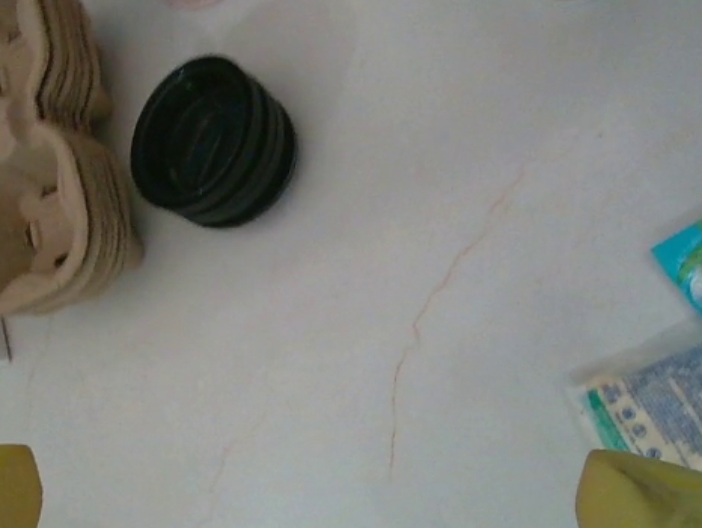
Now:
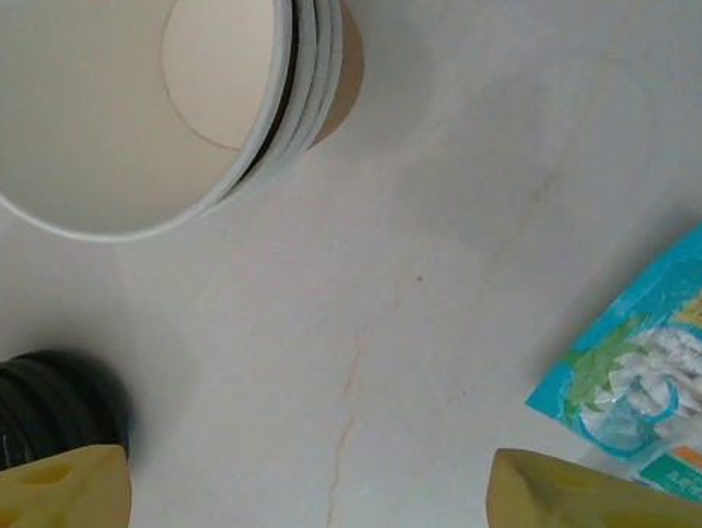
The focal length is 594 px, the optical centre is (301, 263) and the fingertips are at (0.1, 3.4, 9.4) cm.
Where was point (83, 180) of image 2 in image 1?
out of view
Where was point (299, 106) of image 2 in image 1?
out of view
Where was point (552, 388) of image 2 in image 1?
[677, 246]
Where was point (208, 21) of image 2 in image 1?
out of view
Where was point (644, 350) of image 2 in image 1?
out of view
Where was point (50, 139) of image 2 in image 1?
out of view
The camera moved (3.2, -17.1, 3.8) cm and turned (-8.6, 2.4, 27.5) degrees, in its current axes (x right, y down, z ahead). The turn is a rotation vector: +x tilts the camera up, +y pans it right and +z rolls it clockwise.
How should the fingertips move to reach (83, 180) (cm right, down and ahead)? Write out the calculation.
Match in image 1: out of view, so can't triangulate
Estimated depth ≈ 15.6 cm
Right of the camera = (x - centre x) · depth / focal length = (83 - 301) · 15.6 / 594 = -5.7 cm
Down from the camera = (y - centre y) · depth / focal length = (180 - 263) · 15.6 / 594 = -2.2 cm
From the fingertips = (right, down, depth) - fingertips = (-5.7, -2.2, 15.6) - (0.1, 3.4, 9.4) = (-5.8, -5.6, 6.2) cm
Between the fingers? no
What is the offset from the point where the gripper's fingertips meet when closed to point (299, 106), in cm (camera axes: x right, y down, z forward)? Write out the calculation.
Match in image 1: out of view, so can't triangulate
Estimated depth ≈ 13.3 cm
Right of the camera = (x - centre x) · depth / focal length = (299 - 301) · 13.3 / 594 = 0.0 cm
Down from the camera = (y - centre y) · depth / focal length = (106 - 263) · 13.3 / 594 = -3.5 cm
From the fingertips = (right, down, depth) - fingertips = (0.0, -3.5, 13.3) - (0.1, 3.4, 9.4) = (-0.1, -6.9, 3.9) cm
Between the fingers? no
